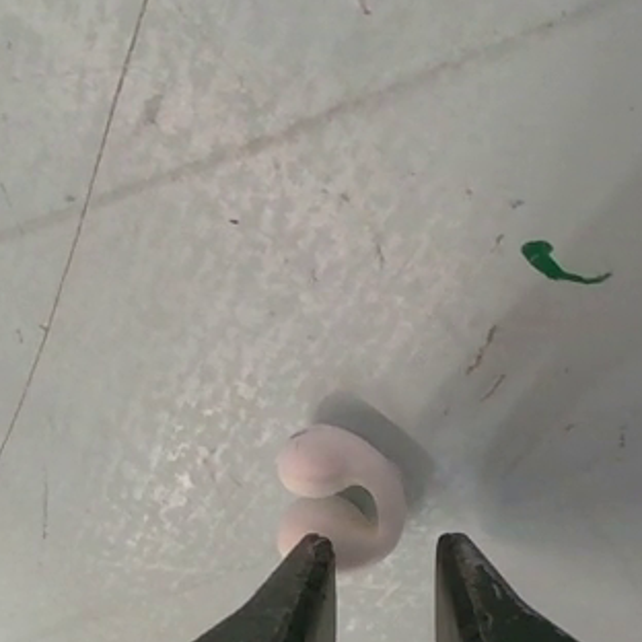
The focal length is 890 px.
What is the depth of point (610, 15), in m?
0.105
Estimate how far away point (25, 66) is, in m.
0.136
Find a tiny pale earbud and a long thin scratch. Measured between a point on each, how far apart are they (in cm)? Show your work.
Tiny pale earbud: at (326, 461), depth ≈ 15.4 cm
Long thin scratch: at (48, 326), depth ≈ 16.5 cm
Gap across the image ≈ 5.8 cm
Depth gap = 16.5 - 15.4 = 1.1 cm
Distance = √(gap across the image² + depth gap²) = √(5.8² + 1.1²) = 5.9 cm
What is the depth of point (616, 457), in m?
0.139
